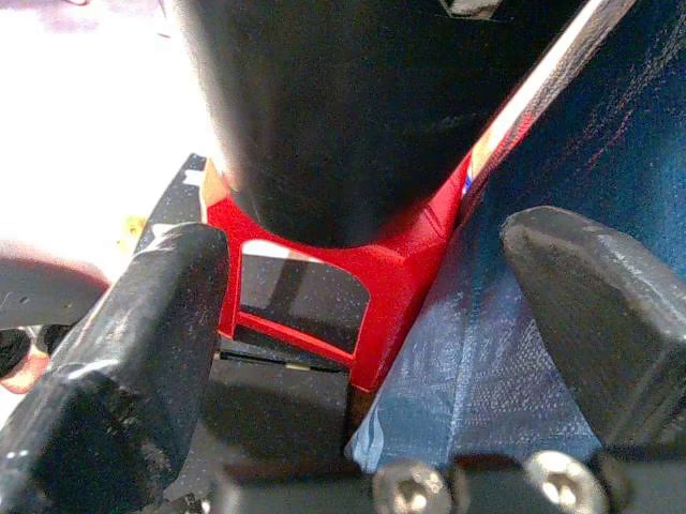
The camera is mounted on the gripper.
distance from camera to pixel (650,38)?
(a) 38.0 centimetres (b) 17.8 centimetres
b
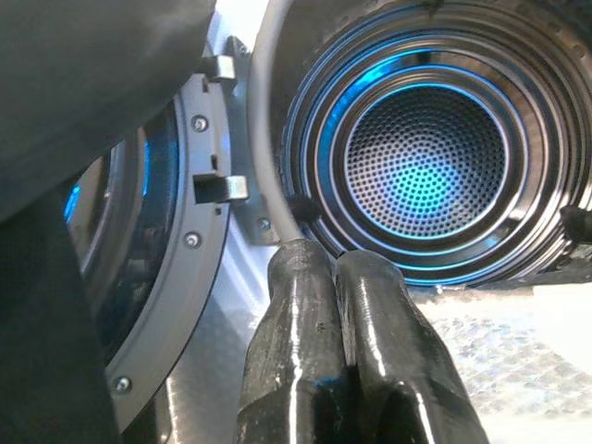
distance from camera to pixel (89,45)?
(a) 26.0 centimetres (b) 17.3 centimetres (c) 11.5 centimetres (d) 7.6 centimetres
b
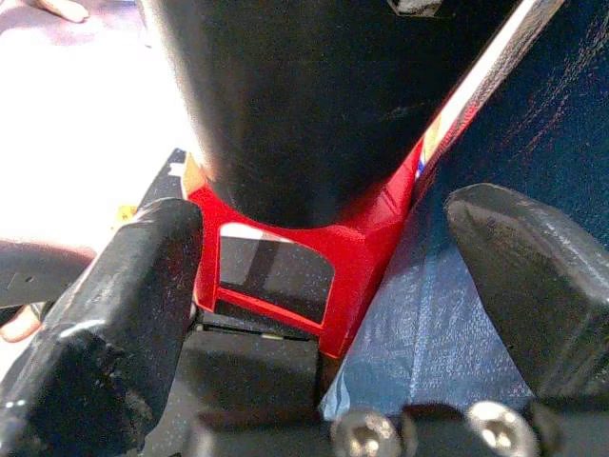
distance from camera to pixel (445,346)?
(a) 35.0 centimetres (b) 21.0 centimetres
b
